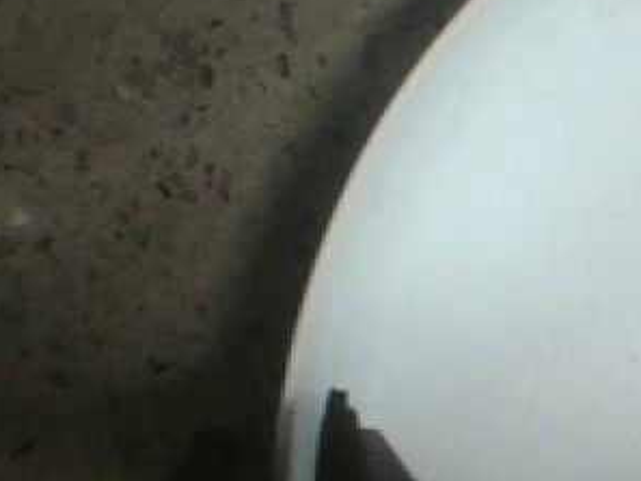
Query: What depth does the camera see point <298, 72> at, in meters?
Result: 0.142
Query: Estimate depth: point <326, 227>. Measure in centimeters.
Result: 14.0
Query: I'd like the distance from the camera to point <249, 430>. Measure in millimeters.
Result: 135
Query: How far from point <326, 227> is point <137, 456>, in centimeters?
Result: 3.8
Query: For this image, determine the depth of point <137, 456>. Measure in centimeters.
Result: 12.9
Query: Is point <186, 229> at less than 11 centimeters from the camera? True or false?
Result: False.
